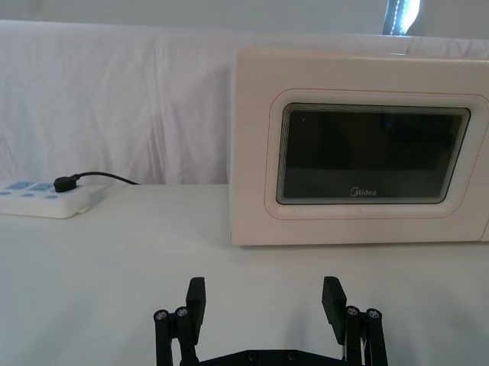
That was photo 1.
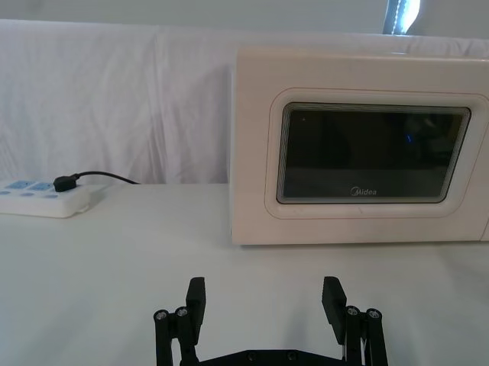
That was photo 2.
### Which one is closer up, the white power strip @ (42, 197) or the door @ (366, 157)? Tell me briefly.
The door is in front.

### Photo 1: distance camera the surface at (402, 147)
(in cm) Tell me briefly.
Its depth is about 36.7 cm.

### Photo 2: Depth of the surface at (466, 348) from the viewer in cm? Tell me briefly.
About 27.0 cm.

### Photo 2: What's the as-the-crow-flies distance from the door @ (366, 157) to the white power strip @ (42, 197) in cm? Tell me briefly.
About 47.8 cm, straight-line.

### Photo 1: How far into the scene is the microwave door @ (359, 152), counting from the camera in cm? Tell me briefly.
Depth: 36.5 cm.

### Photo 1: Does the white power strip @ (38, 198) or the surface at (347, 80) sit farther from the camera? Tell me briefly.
I'd go with the white power strip @ (38, 198).

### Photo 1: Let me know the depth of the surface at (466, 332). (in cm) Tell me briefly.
28.8 cm.

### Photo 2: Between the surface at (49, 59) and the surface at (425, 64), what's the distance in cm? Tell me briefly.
Roughly 63.7 cm in a straight line.

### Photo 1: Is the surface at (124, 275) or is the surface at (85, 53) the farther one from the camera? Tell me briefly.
Looks like the surface at (85, 53).

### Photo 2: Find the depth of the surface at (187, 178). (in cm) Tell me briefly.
I'd estimate 68.9 cm.

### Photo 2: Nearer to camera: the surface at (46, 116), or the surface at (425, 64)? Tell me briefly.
The closer one is the surface at (425, 64).

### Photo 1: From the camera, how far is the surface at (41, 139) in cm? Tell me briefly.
It's 62.5 cm away.

